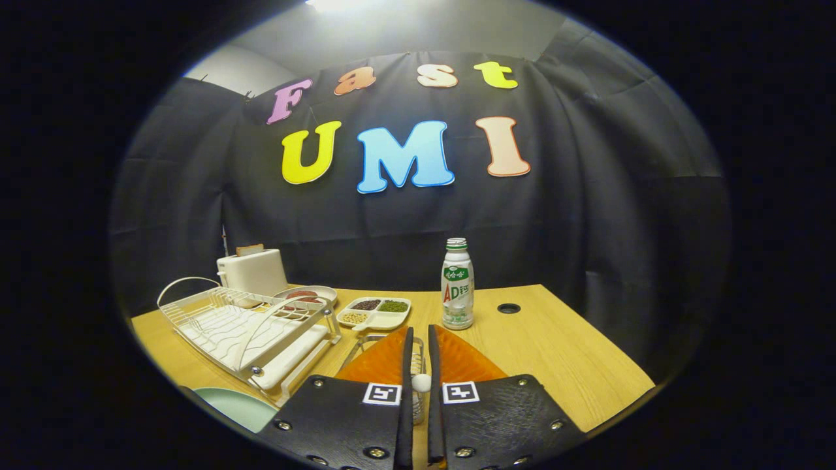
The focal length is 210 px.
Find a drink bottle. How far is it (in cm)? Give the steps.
Position in the image: (457, 284)
Endpoints: (441, 283), (474, 283)
Size in pixels = 474 - 441 = 33 px
True size ≈ 6.0 cm
Distance = focal length · true size / size in pixels = 210 · 6.0 / 33 = 38.2 cm
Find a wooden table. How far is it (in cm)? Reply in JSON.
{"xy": [562, 353], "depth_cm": 23.6}
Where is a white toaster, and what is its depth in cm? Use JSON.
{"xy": [253, 271], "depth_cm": 44.7}
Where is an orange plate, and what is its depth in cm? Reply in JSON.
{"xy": [465, 362], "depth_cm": 8.9}
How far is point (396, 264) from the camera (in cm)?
73.6
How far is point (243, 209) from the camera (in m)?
0.718
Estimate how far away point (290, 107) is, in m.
0.693
